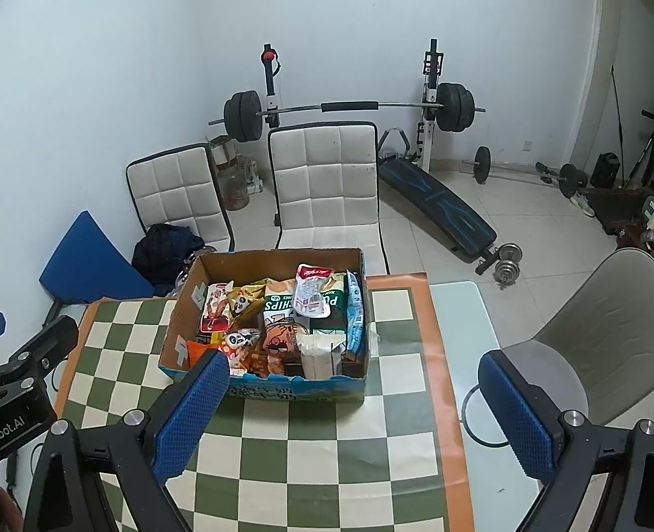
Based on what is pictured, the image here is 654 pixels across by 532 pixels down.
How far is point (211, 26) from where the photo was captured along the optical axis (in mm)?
1448

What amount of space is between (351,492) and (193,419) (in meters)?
0.406

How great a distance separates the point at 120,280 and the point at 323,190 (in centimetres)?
81.6

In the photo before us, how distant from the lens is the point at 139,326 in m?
0.605

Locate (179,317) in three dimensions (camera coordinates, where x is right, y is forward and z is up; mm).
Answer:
(-267, 503, -92)

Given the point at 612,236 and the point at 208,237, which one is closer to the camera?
the point at 208,237

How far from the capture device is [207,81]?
1.690 metres

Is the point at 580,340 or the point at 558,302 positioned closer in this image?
the point at 580,340

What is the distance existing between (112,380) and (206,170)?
80.8cm

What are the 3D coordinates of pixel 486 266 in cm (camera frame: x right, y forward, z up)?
(87.5, 153.1, -0.2)

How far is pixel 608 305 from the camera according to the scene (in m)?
0.551

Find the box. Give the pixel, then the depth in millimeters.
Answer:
[275, 387], 415 millimeters

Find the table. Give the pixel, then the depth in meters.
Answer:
(460, 325), 0.546 meters

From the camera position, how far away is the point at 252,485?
1.244ft

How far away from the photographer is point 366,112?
1.929 metres

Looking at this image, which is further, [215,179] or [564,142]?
[564,142]

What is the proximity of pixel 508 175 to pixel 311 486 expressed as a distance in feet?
8.655

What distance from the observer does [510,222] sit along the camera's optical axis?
5.899 ft

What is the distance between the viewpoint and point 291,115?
1.917 m
